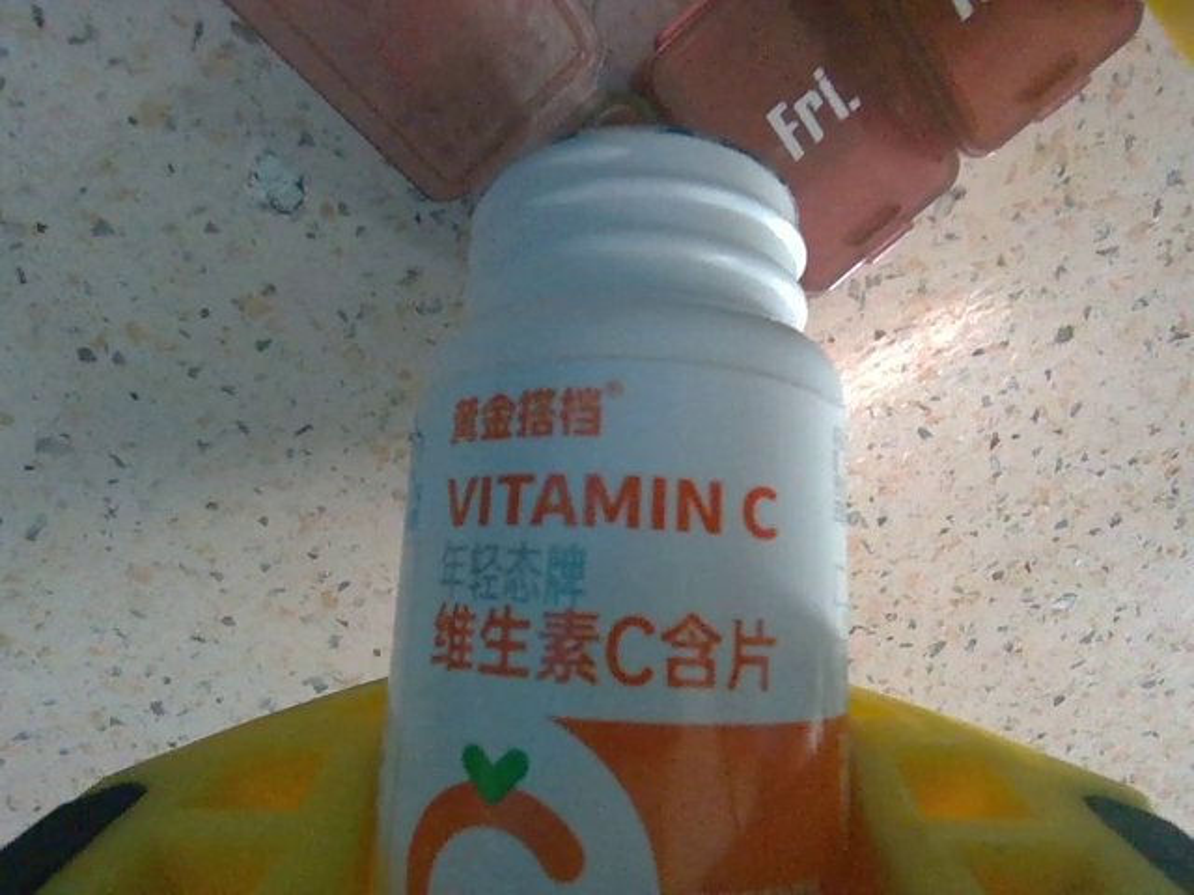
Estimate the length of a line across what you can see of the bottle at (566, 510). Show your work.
Real size ≈ 3.7 cm
Endpoints: (407, 510), (842, 510)
Size in pixels = 842 − 407 = 435 px
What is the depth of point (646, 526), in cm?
5.3
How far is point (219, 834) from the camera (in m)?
0.055
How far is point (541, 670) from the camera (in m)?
0.051
